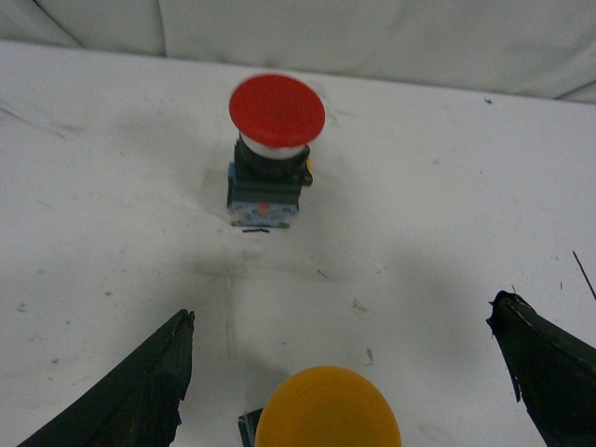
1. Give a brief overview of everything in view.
Two push-button parts, one with a red cap and one with a yellow-orange cap, are on a marked, pale surface. Two dark gripper fingers reach in from the lower left and lower right, and a light grey, creased material runs along the back.
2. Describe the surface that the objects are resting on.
They are on a pale, flat surface with scuffs and dark marks.
3. The surface at (282,342) — depth? Tell me briefly.
Roughly 17.6cm from the viewpoint.
4. what is distance between the red-capped button seen at (277,112) and the surface at (538,97)
Tell me briefly.
~28.1cm
5. Estimate depth: the red-capped button seen at (277,112). Tell me briefly.
About 14.3cm from the camera.
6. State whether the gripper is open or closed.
The gripper is open, with its two dark fingers spread apart.
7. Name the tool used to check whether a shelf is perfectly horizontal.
A spirit level
